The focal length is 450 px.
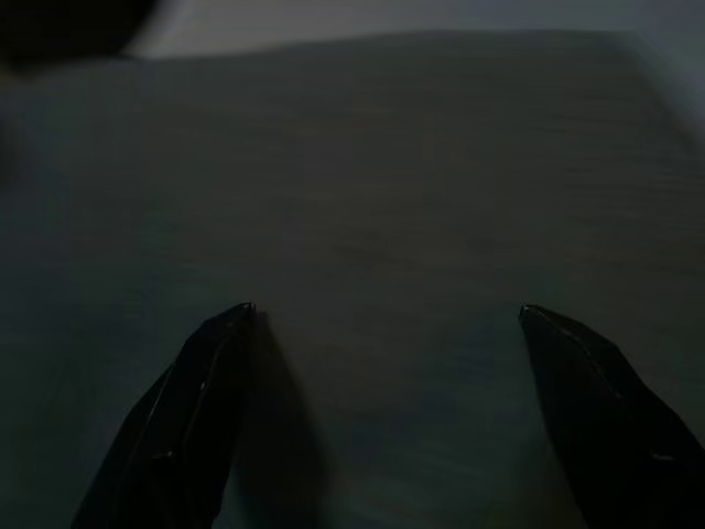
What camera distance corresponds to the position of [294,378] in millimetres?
101

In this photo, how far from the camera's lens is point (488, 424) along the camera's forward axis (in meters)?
0.094

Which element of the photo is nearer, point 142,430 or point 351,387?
point 142,430

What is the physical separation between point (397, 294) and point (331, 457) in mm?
40

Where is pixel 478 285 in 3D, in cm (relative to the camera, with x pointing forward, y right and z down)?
(11.0, 3.1, 0.7)

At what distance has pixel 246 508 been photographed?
0.297ft

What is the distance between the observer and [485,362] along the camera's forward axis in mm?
99

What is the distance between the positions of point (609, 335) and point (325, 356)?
2.52 inches

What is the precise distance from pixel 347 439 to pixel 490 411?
0.102 ft

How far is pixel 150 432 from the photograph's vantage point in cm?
6.5

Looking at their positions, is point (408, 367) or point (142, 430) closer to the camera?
point (142, 430)

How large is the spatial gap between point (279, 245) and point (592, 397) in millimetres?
78

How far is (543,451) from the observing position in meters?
0.092

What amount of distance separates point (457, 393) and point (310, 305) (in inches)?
1.56

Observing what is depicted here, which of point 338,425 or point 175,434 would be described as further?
point 338,425

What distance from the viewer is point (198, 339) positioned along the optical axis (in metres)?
0.085

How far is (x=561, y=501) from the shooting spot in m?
0.086

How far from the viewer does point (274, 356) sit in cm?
10.3

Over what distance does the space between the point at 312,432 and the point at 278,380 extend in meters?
0.014

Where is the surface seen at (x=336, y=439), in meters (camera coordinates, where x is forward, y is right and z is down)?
(0.094, -0.003, 0.038)

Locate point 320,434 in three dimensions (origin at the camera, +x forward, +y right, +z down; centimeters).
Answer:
(9.5, -0.7, 3.7)
